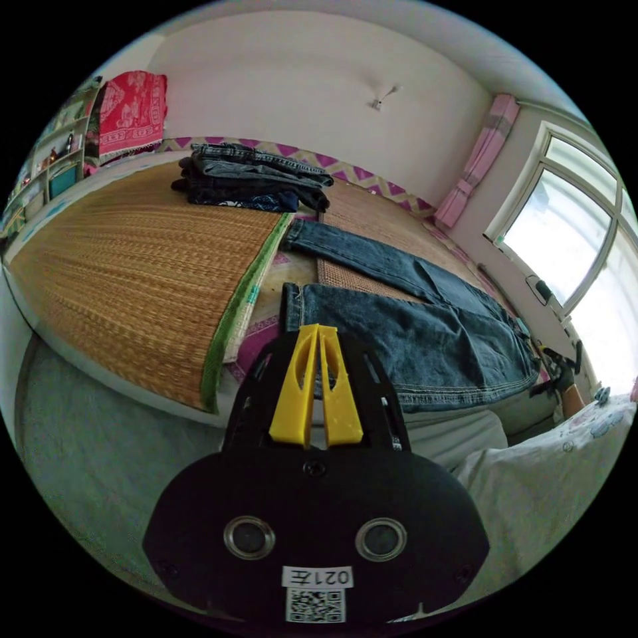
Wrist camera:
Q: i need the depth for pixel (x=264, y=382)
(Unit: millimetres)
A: 79 millimetres
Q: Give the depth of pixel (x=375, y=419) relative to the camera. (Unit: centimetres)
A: 6.5 centimetres
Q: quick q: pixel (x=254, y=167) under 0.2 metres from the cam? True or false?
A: false
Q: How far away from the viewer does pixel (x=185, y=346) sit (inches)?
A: 5.3 inches
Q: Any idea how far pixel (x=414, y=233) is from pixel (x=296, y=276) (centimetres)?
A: 80.6 centimetres
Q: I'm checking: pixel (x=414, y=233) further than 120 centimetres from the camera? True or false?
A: false
